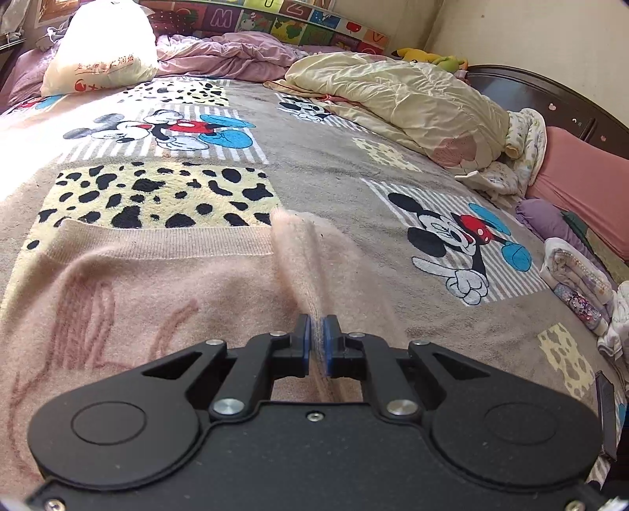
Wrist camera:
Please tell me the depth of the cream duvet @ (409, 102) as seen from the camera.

Roughly 29.1 inches

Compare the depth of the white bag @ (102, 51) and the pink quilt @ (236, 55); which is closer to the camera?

The white bag

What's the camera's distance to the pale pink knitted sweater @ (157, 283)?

Roughly 8.0 inches

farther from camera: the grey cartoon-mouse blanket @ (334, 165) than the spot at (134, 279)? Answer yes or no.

Yes

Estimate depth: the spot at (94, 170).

Roughly 11.7 inches

